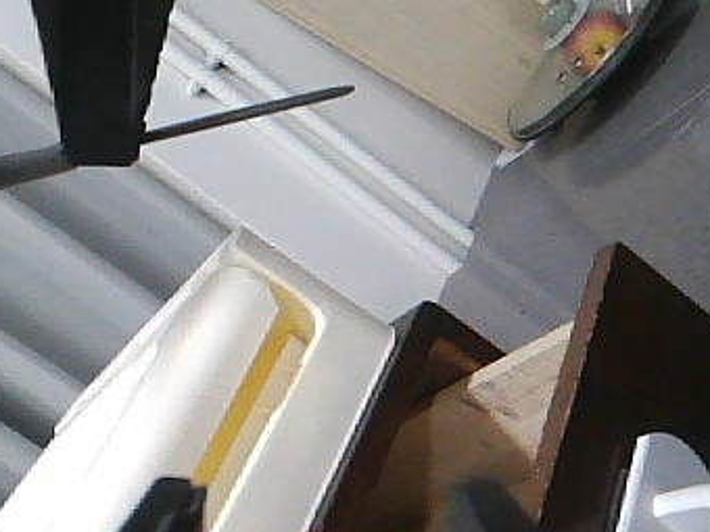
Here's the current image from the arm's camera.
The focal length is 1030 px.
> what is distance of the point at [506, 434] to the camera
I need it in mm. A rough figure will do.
about 396 mm
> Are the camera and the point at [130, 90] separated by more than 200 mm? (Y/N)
Y
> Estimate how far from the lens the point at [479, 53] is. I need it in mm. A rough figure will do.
about 1278 mm
